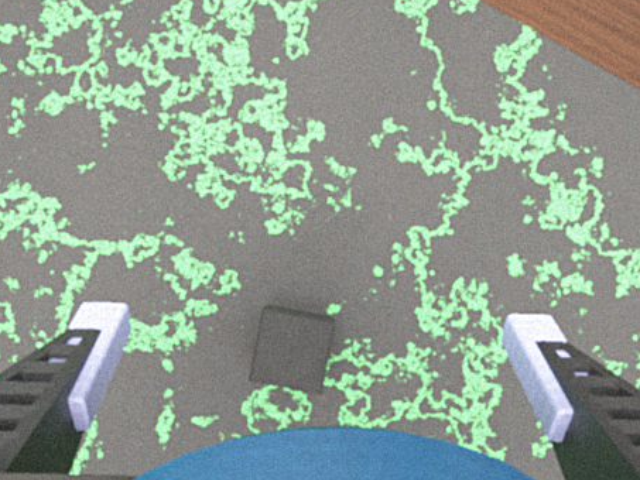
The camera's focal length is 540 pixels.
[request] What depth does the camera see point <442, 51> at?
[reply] approximately 33.9 cm
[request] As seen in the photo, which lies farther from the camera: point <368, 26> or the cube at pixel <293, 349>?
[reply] point <368, 26>
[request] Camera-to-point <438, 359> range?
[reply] approximately 32.4 cm
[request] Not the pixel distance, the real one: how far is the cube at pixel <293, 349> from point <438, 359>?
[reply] approximately 9.6 cm
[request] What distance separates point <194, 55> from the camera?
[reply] approximately 33.5 cm
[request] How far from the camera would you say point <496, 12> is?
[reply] approximately 34.2 cm
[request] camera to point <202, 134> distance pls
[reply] approximately 33.1 cm
